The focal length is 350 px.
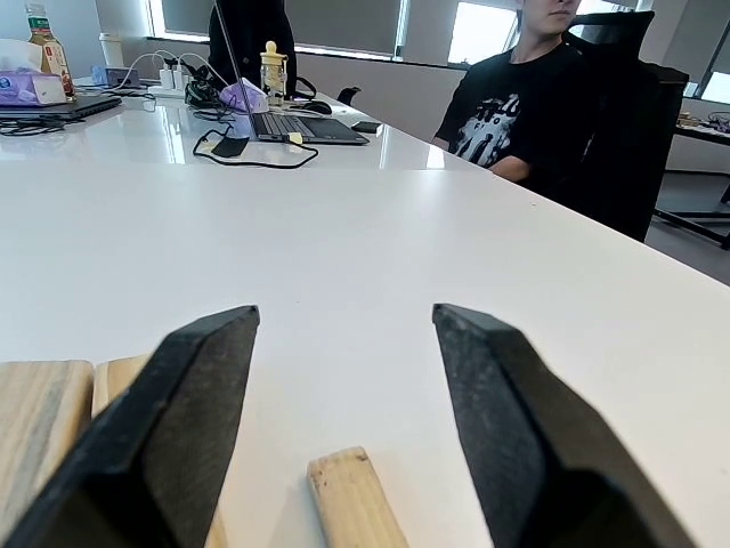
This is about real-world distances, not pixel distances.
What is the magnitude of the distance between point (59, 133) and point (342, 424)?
737 mm

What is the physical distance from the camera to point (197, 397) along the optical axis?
0.217 feet

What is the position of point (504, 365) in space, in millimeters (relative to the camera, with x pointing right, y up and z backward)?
(27, -13, -64)

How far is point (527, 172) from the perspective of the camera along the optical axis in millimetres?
911

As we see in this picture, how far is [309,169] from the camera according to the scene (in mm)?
525

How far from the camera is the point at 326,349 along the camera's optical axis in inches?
7.80

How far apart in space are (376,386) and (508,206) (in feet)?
1.277

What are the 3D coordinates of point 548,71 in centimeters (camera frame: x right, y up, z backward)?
(47.5, 56.1, -87.3)

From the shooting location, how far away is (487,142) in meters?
0.937

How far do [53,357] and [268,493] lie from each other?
5.24 inches

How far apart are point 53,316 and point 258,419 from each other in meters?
0.144

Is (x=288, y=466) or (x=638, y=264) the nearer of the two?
(x=288, y=466)

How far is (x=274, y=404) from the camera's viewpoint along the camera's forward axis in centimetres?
16.3

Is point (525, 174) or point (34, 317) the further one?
point (525, 174)

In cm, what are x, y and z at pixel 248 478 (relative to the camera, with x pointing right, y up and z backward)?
(-4.2, -7.0, -13.2)

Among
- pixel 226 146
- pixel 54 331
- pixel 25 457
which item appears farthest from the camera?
pixel 226 146

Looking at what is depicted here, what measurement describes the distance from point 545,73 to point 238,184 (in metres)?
0.871

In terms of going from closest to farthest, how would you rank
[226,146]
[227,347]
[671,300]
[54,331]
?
[227,347] < [54,331] < [671,300] < [226,146]

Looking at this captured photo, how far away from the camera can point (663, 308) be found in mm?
276

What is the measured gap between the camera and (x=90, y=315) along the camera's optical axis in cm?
20.2

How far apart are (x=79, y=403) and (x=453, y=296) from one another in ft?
0.746

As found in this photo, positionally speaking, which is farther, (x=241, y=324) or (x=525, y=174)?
(x=525, y=174)

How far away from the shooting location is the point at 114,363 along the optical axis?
14.9 cm
